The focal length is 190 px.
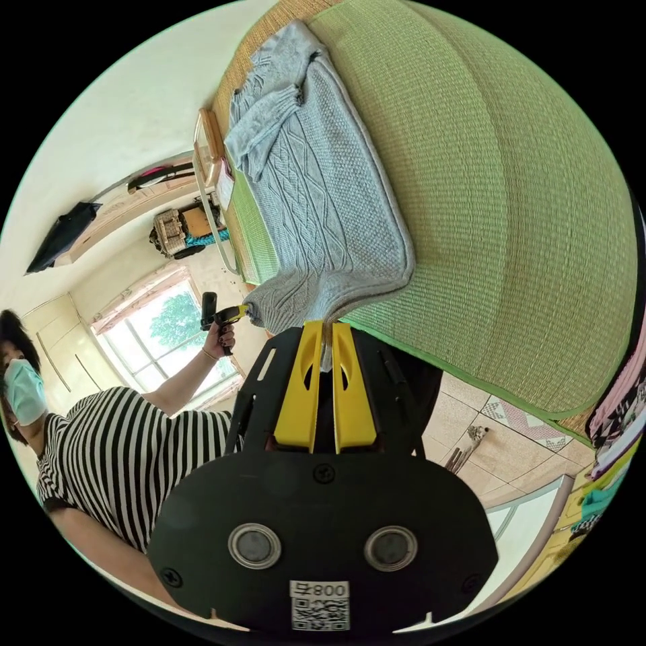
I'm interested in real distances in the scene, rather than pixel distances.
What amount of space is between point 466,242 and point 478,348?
0.154 m

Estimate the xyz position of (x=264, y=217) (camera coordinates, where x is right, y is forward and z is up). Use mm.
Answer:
(-210, 563, 374)

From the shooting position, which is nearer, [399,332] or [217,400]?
[399,332]

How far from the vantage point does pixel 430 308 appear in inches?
11.17

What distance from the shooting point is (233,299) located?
10.874 feet

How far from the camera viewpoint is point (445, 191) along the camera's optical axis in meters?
0.175

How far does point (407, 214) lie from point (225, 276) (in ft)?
11.432

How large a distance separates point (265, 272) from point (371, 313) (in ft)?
2.082

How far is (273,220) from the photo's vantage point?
1.782 ft

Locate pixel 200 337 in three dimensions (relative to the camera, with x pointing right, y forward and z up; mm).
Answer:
(-2540, 3346, -190)

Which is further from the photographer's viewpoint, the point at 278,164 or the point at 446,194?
the point at 278,164

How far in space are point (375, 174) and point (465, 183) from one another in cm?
13.0

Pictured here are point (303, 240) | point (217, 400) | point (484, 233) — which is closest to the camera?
point (484, 233)

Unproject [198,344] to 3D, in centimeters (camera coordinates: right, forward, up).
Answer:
(-261.6, 334.7, -32.8)

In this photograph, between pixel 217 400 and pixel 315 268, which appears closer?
pixel 315 268

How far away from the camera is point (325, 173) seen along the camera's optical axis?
0.292 metres

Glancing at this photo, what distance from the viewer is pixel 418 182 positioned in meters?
0.195

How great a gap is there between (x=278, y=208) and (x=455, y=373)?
0.610 meters

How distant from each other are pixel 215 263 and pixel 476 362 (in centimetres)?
357.3

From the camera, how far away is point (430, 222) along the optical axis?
21.7 cm

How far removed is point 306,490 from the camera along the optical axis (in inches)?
1.63

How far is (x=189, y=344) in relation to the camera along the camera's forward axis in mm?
3264

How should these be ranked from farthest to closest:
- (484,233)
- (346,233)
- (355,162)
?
(346,233)
(355,162)
(484,233)
